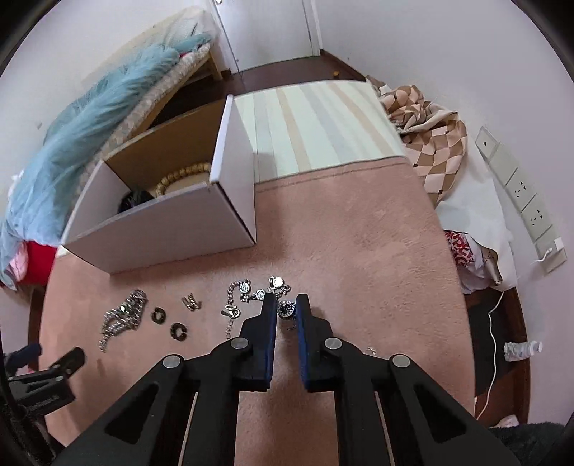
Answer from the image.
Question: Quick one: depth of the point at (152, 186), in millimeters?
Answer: I'd say 235 mm.

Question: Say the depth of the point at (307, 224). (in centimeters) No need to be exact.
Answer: 17 cm.

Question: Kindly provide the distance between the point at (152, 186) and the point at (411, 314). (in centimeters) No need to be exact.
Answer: Best guess: 30 cm.

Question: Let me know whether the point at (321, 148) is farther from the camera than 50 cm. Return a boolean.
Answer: False

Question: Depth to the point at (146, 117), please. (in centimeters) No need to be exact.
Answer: Maybe 62 cm.

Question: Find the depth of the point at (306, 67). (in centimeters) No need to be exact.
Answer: Somewhere near 148 cm.

